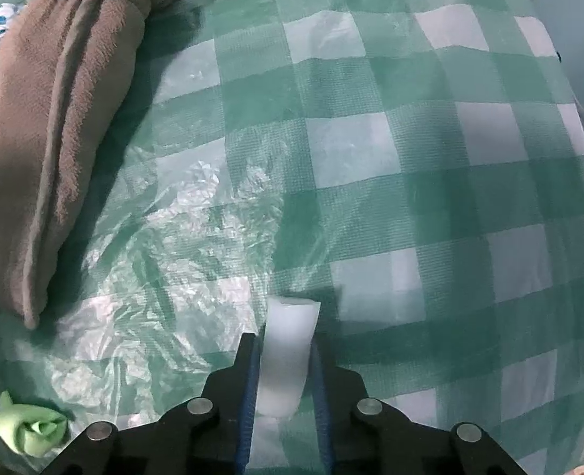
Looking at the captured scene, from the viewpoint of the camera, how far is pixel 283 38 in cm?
13.7

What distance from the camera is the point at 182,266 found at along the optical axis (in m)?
0.133

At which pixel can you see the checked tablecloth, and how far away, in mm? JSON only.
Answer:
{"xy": [429, 140], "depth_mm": 128}

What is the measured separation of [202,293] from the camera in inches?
5.19

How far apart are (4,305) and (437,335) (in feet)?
0.706

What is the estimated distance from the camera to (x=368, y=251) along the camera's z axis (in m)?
0.128

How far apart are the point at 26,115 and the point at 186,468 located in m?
0.151

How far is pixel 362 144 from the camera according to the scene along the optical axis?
13.1 cm

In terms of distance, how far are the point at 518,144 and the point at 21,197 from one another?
232 mm

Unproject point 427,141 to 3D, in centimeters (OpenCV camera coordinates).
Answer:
(5.8, -4.2, 12.8)

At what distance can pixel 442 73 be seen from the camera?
13.0cm

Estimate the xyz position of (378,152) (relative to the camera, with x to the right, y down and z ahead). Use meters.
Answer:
(0.036, -0.035, 0.130)

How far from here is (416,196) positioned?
0.127 m

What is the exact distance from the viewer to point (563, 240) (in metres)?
0.120

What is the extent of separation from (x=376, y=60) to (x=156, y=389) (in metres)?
0.181
